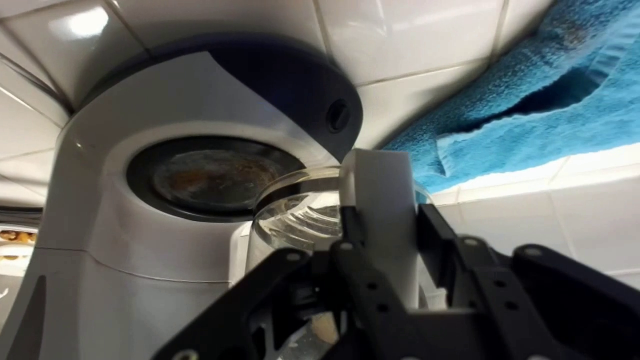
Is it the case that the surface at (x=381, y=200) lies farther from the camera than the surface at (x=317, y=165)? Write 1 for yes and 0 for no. 0
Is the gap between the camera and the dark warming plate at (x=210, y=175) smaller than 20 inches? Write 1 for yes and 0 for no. 1
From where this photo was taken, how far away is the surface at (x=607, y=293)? about 3.9 inches
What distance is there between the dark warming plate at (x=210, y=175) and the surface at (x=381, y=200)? about 6.1 inches
